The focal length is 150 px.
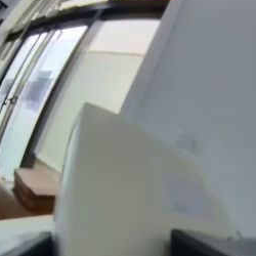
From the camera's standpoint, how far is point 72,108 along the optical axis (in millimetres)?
1408

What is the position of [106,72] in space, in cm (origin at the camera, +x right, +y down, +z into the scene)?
(-19.7, -52.3, 142.0)

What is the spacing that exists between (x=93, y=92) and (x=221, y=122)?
1.066m

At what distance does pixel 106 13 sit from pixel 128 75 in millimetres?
986

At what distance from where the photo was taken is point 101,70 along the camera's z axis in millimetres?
1443

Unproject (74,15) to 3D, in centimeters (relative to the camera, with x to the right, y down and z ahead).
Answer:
(-67.0, -152.3, 182.0)

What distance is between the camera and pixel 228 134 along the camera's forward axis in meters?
0.639

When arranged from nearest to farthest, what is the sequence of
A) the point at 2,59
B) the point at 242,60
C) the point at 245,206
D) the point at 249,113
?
the point at 245,206 < the point at 249,113 < the point at 242,60 < the point at 2,59

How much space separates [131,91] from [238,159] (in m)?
0.602

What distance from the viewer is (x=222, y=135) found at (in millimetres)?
646

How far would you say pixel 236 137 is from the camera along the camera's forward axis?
2.044 ft

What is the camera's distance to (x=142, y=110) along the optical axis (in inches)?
31.50

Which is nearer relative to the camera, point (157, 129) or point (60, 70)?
point (157, 129)

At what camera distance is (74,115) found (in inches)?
54.13

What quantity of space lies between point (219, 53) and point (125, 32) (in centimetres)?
112.1

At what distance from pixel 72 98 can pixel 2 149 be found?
1.181 m

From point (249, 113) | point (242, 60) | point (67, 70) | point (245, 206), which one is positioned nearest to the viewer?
point (245, 206)

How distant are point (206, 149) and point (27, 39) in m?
3.103

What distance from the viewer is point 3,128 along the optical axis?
5.424ft

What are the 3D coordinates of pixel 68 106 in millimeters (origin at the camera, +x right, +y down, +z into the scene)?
(-572, -215, 1436)

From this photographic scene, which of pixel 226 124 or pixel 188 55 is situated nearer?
pixel 226 124

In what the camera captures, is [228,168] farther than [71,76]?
No

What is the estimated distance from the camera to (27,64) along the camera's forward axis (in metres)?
1.894
